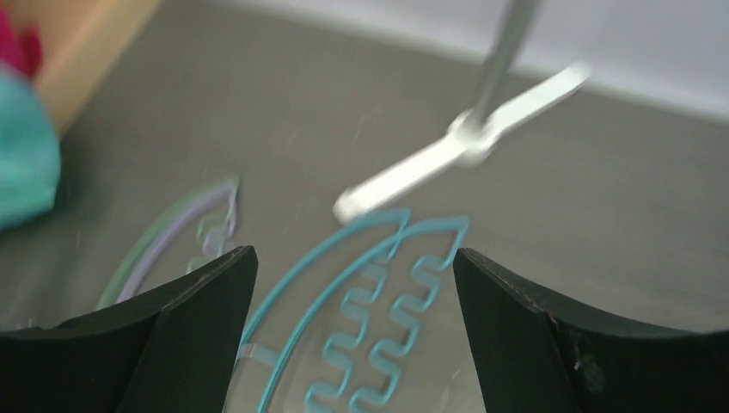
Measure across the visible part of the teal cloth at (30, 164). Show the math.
Real span ≈ 13.0 cm
Edges: (30, 85), (30, 218)
Span in pixels = 218 − 85 = 133 px
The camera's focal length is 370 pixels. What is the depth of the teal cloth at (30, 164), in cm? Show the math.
Distance = focal length × real span ÷ span in pixels = 370 × 13.0 ÷ 133 = 36.2 cm
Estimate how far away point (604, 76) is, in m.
0.50
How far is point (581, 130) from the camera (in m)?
0.47
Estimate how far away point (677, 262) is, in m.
0.40
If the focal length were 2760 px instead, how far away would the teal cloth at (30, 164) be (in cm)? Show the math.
Distance = focal length × real span ÷ span in pixels = 2760 × 13.0 ÷ 133 = 269.8 cm
